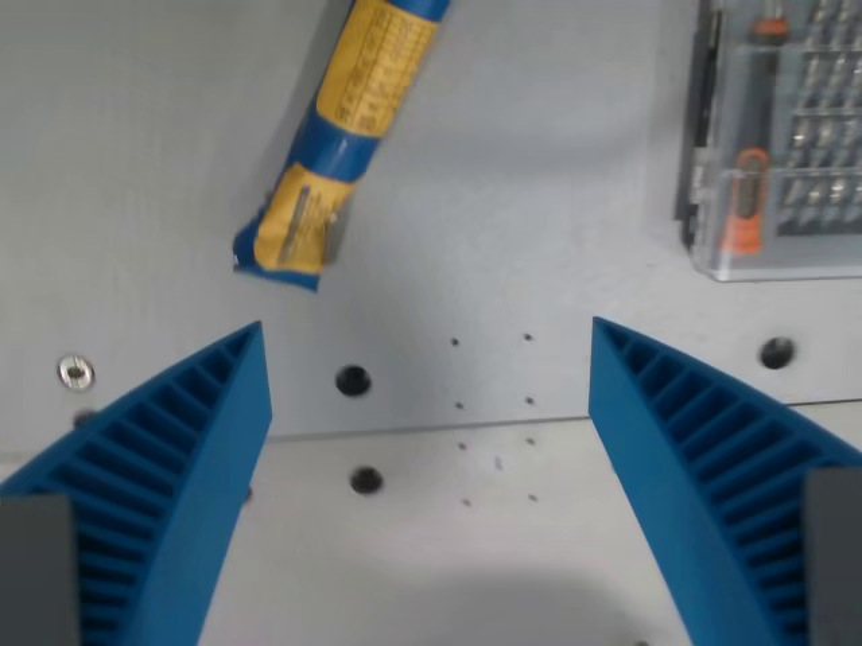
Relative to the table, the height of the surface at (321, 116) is 3.1 centimeters.
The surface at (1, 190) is 0.0 centimeters above the table.
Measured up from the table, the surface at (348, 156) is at 3.3 centimeters.
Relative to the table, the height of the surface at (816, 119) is 1.6 centimeters.
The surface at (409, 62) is 3.3 centimeters above the table.
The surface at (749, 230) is 2.0 centimeters above the table.
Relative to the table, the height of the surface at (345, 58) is 3.0 centimeters.
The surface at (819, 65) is 1.5 centimeters above the table.
